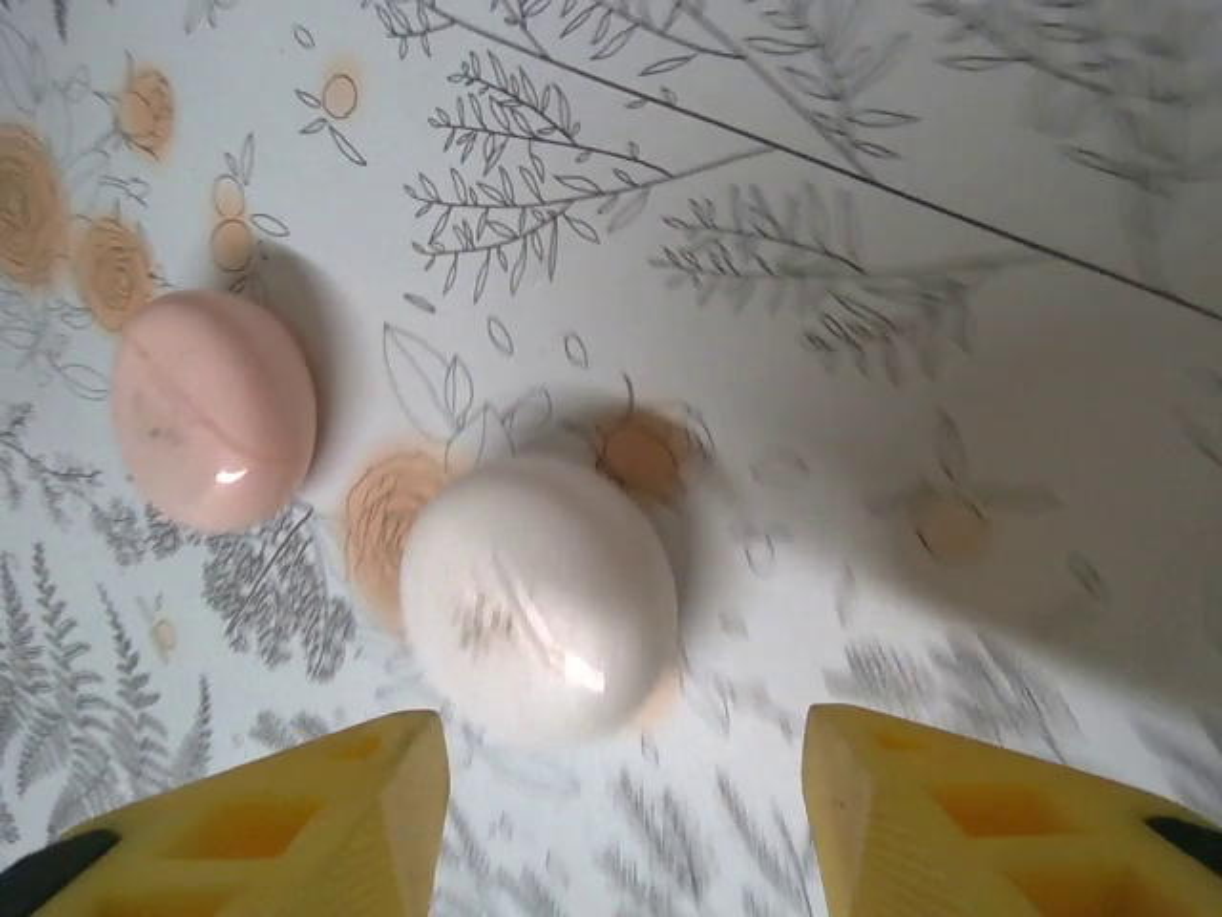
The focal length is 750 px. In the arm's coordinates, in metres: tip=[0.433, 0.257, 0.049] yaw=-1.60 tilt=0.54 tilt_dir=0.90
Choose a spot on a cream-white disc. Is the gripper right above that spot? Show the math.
Cream-white disc: at (539, 619)
Where the gripper would land: (714, 644)
Error right in the picture ≈ -0.021 m
Error up in the picture ≈ 0.008 m
Picture right, in the arm's axes = (cos(yaw), sin(yaw)) = (cos(-1.60), sin(-1.60)) = (-0.029, -1.000)
Picture up, in the arm's axes = (-sin(yaw), cos(yaw)) = (1.000, -0.029)
Move = error right × picture right + error up × picture up = -0.021 × (-0.029, -1.000) + 0.008 × (1.000, -0.029) = (0.009, 0.021) m
Goal = tip + move = (0.433, 0.257) + (0.009, 0.021) = (0.442, 0.278) m
Distance to move = √(0.009² + 0.021²) = 0.023 m
Lined up (within 0.02 m)? 0.023 ≥ 0.02, so no
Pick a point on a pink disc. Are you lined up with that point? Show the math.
Pink disc: at (212, 405)
Where the gripper would land: (714, 644)
Error right in the picture ≈ -0.091 m
Error up in the picture ≈ 0.040 m
Picture right, in the arm's axes = (cos(yaw), sin(yaw)) = (cos(-1.60), sin(-1.60)) = (-0.029, -1.000)
Picture up, in the arm's axes = (-sin(yaw), cos(yaw)) = (1.000, -0.029)
Move = error right × picture right + error up × picture up = -0.091 × (-0.029, -1.000) + 0.040 × (1.000, -0.029) = (0.043, 0.090) m
Goal = tip + move = (0.433, 0.257) + (0.043, 0.090) = (0.476, 0.347) m
Distance to move = √(0.043² + 0.090²) = 0.100 m
Lined up (within 0.02 m)? 0.100 ≥ 0.02, so no
